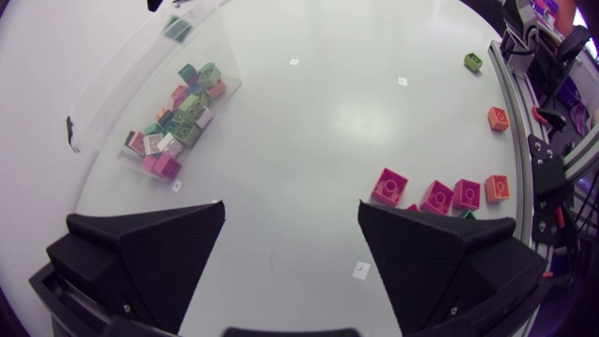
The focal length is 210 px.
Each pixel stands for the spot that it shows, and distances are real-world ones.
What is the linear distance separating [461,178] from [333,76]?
25.1 centimetres

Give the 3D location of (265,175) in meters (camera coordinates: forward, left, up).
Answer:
(0.273, 0.033, -0.029)

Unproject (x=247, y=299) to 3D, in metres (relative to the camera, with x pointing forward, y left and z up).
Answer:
(0.202, 0.050, -0.171)

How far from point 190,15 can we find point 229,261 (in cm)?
30.7

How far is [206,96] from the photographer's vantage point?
1.004ft

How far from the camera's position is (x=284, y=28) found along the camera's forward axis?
1.444 ft

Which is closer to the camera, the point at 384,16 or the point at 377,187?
the point at 377,187

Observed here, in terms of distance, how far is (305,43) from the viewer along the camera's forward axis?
1.283 ft

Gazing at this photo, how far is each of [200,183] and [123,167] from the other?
24.1 centimetres

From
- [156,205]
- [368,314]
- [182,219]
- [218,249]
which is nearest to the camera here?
[182,219]

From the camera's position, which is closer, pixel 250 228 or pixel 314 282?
pixel 314 282

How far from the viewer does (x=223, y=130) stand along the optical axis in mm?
325

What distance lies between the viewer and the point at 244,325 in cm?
18.5

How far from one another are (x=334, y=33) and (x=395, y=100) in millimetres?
216

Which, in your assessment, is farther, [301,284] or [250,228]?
[250,228]

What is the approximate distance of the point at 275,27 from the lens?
452mm

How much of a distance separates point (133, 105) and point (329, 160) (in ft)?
0.82

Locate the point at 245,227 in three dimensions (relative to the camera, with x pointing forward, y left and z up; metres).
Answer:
(0.245, 0.055, -0.092)

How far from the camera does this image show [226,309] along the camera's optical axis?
198 mm

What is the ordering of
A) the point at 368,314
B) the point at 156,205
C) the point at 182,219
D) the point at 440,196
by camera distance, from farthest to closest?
the point at 156,205, the point at 440,196, the point at 368,314, the point at 182,219

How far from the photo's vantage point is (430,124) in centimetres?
25.3

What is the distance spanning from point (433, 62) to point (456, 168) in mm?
215

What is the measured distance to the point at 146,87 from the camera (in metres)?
0.20
